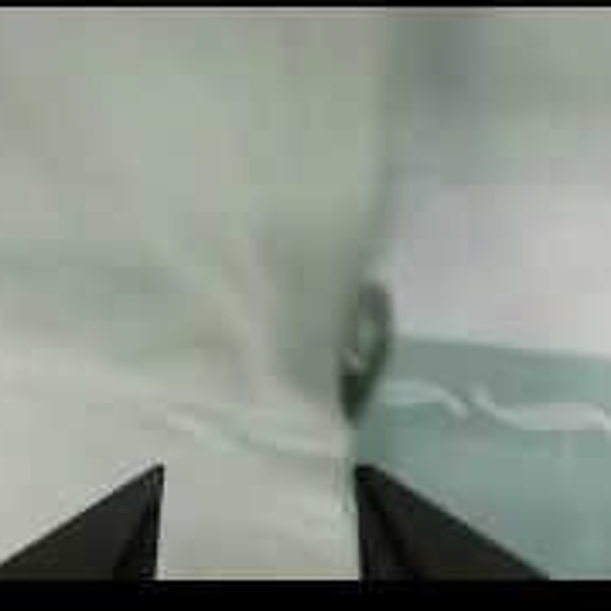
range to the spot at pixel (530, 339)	19.5 cm.
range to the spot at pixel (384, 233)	18.8 cm.
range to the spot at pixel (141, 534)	16.3 cm.
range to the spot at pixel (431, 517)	16.0 cm.
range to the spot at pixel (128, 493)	16.9 cm.
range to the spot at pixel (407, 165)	17.5 cm.
